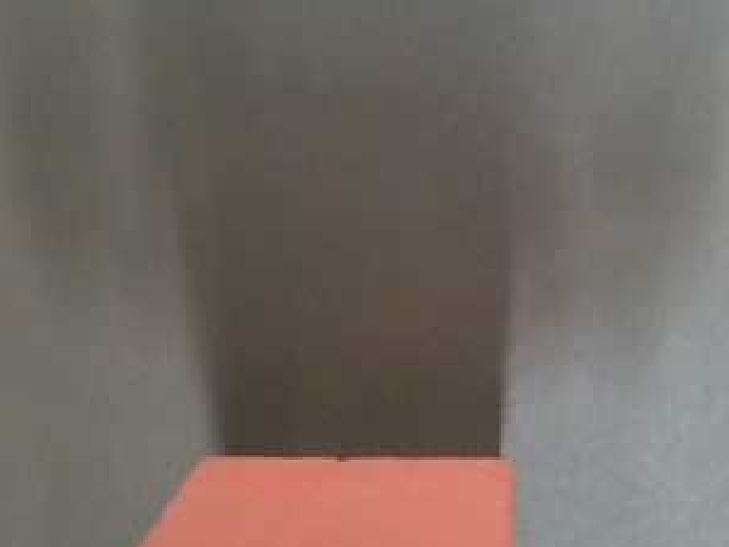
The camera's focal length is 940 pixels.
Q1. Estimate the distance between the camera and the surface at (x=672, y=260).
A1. Maybe 18.7 cm.

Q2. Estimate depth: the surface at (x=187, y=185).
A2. Approximately 20.1 cm.

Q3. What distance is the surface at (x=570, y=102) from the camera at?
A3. Close to 18.4 cm.

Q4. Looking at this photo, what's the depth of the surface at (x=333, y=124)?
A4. Looks like 19.3 cm.

